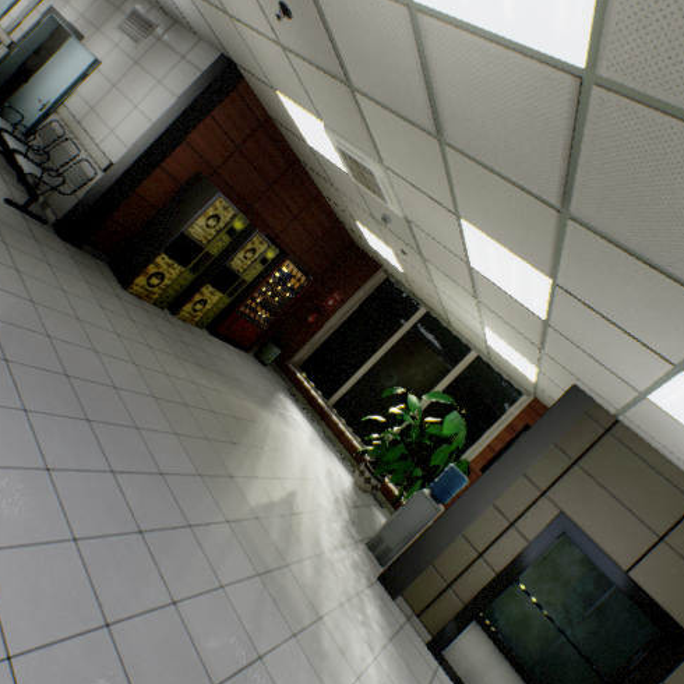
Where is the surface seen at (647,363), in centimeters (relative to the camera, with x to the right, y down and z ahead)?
(228, 15, 338)

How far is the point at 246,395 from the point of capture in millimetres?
6928

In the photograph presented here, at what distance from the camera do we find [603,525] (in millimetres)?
4882

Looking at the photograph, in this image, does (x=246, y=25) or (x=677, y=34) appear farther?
(x=246, y=25)

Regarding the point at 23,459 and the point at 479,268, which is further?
the point at 479,268

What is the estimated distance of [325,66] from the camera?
3.55 m

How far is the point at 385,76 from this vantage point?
292 cm

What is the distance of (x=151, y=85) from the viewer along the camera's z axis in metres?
6.21

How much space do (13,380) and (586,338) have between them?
4498 mm

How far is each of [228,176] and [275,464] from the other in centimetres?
440

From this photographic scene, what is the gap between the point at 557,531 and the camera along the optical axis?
498cm

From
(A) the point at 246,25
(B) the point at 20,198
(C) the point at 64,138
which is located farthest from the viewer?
(C) the point at 64,138

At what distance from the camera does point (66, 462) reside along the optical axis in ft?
9.59

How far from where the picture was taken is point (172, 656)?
2.48 metres

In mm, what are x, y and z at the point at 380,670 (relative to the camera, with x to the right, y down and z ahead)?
(328, 2819, 4005)

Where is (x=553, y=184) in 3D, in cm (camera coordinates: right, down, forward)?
(118, -88, 247)

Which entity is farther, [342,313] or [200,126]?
[342,313]

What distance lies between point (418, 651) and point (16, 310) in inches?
202

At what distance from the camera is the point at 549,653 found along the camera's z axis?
22.4 ft

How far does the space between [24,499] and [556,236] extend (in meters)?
3.53

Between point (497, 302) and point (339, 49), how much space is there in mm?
3149

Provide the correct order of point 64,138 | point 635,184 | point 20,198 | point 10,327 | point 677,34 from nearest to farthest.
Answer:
point 677,34
point 635,184
point 10,327
point 20,198
point 64,138

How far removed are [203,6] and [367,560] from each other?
268 inches
